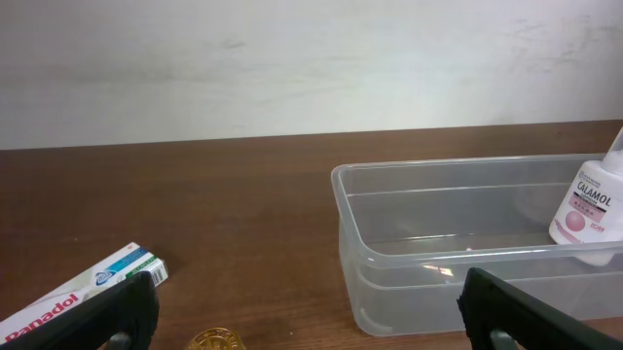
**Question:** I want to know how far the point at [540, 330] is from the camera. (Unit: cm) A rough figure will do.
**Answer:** 6 cm

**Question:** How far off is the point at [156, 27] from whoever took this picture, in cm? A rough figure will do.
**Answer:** 51 cm

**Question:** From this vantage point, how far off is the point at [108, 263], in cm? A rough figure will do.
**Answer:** 30 cm

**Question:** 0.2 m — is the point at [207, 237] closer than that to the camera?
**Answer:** no

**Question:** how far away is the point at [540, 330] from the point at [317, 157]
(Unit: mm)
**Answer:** 482 mm

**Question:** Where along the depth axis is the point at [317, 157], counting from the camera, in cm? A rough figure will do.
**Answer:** 54 cm

